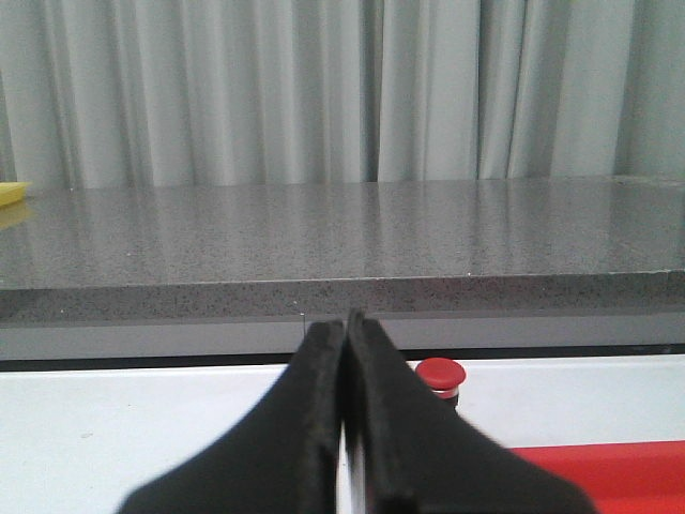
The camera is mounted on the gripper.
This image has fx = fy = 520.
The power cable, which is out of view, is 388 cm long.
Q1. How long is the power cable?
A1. The power cable is 388 cm long.

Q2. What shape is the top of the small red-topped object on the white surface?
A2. Its top is round, like a flat disc.

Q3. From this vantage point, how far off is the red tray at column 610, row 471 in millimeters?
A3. approx. 374 millimetres

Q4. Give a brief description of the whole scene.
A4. A white surface in the foreground holds a small red-topped object, with a flat red item at the lower right and a blurry dark gripper at the bottom centre. Behind it is a speckled grey countertop, with something yellow at its far left edge. Pale grey curtains hang across the background.

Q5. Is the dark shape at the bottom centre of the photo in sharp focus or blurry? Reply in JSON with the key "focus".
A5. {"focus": "blurry"}

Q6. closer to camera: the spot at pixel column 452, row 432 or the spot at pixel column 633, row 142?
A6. the spot at pixel column 452, row 432

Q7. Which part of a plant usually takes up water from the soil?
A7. The roots usually take up water from the soil.

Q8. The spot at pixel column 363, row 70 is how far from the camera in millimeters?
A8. approx. 1009 millimetres

